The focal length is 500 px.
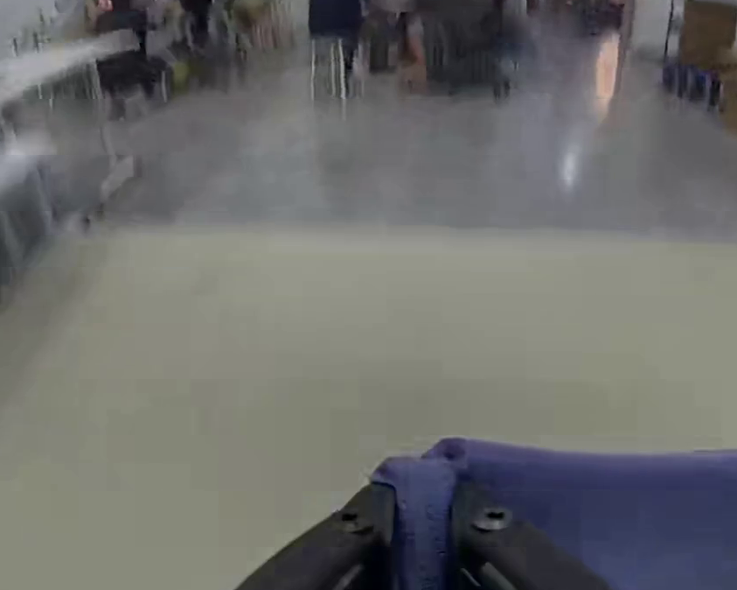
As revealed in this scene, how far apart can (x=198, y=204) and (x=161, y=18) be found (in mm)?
2543

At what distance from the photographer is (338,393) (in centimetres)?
66.4

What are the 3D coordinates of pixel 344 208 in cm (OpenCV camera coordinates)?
(-10.8, -37.1, 212.7)

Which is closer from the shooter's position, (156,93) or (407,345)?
(407,345)

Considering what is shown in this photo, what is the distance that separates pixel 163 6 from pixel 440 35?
2.320 meters

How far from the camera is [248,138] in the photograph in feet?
9.143

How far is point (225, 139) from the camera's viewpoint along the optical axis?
9.132 ft

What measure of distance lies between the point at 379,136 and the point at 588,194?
1226 mm

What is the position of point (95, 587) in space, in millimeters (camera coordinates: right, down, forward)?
(-306, 322, 440)

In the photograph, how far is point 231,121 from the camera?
10.043ft

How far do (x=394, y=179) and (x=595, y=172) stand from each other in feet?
3.665

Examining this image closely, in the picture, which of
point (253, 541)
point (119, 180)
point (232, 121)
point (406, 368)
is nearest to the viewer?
point (253, 541)

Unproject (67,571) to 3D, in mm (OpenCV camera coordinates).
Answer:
(-349, 316, 452)

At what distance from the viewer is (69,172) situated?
8.198 feet

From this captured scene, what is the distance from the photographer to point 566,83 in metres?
3.924

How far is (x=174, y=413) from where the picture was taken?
0.635 metres

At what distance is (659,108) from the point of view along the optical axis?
355.8 cm

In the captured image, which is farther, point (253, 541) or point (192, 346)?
point (192, 346)

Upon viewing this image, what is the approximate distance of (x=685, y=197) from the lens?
2.270 meters

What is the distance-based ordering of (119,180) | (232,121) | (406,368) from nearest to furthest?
(406,368) < (119,180) < (232,121)

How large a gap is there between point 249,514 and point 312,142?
97.21 inches

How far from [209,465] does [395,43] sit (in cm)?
377.5

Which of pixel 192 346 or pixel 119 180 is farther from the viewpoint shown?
pixel 119 180
